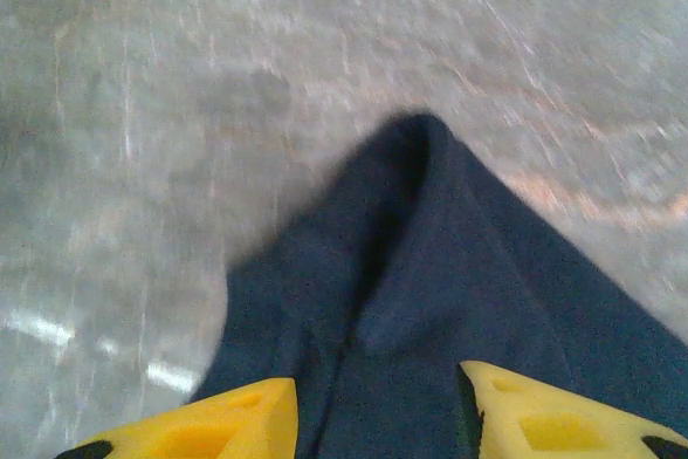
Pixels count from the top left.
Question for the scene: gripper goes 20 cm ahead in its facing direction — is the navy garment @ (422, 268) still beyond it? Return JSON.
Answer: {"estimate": false}
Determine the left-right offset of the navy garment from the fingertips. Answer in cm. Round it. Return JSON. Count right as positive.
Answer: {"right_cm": 2}
